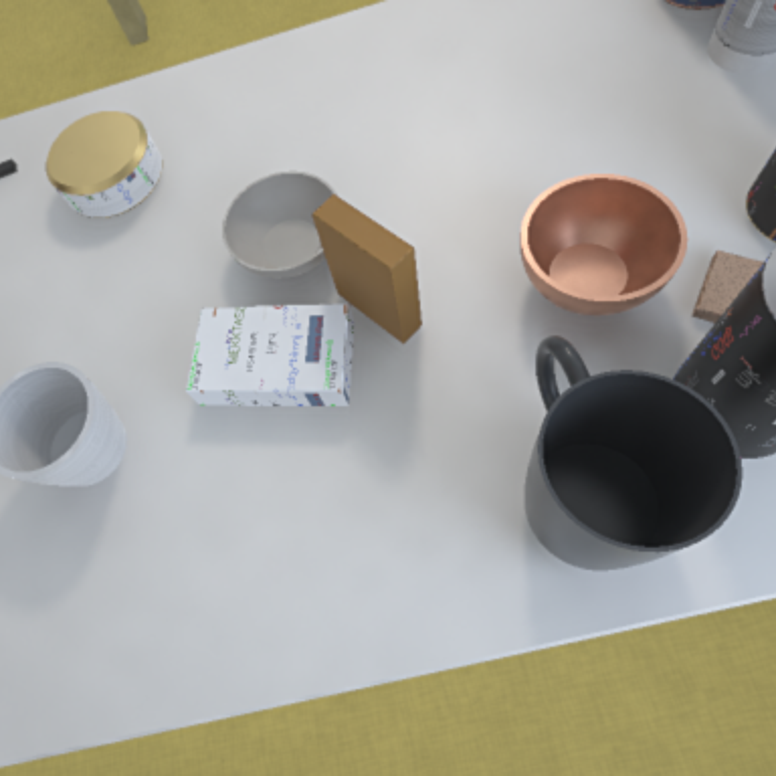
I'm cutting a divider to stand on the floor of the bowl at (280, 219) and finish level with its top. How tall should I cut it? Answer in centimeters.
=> 2.7 cm
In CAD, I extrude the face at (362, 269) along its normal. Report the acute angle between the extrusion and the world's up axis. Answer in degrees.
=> 90°
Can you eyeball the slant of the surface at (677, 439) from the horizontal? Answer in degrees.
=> 89°
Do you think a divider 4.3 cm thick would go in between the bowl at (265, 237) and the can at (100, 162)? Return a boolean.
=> true
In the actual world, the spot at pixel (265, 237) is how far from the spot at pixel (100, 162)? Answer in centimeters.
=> 14.2 cm
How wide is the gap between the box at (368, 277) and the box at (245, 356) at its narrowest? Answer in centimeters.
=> 0.9 cm
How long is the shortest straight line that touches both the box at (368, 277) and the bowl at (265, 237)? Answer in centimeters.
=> 1.5 cm
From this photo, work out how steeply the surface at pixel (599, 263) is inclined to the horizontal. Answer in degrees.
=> 0°
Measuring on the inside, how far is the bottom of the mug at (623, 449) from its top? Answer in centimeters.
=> 8.7 cm
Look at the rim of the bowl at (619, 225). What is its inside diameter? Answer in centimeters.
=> 8.2 cm
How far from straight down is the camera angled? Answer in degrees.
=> 24°
